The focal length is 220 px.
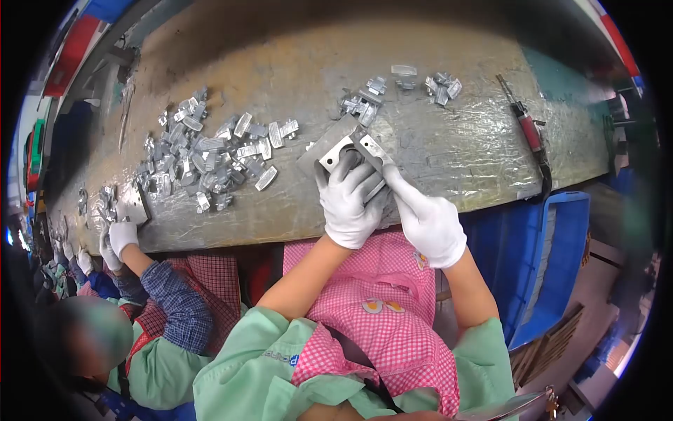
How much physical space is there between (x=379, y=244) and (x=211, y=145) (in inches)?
15.12

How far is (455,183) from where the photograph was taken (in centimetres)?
35.1

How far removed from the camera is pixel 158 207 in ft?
1.275

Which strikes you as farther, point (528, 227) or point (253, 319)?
point (528, 227)

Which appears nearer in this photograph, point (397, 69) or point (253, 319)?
point (253, 319)

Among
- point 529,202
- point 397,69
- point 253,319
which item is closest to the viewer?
point 253,319

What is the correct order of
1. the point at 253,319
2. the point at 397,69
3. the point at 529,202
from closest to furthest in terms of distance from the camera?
the point at 253,319 → the point at 397,69 → the point at 529,202

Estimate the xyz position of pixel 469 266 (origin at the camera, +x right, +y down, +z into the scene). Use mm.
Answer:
(186, 88, 256)

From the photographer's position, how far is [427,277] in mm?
408

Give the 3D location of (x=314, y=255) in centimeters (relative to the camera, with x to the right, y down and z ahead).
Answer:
(-3.6, 7.9, 32.9)

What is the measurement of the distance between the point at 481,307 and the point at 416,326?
5.17 inches

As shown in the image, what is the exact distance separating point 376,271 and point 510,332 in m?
0.559

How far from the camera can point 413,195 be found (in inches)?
10.22

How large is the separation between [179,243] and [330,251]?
1.202 ft

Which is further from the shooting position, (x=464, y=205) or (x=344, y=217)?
(x=464, y=205)

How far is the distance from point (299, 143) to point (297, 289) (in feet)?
0.799

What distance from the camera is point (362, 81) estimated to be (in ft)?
1.107

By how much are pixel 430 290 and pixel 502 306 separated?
414 millimetres

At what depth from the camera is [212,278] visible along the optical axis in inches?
21.85

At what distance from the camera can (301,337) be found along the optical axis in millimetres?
216

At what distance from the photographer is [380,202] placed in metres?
0.297

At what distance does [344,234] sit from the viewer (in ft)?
1.007

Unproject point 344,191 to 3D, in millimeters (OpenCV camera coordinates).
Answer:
(8, -17, 289)
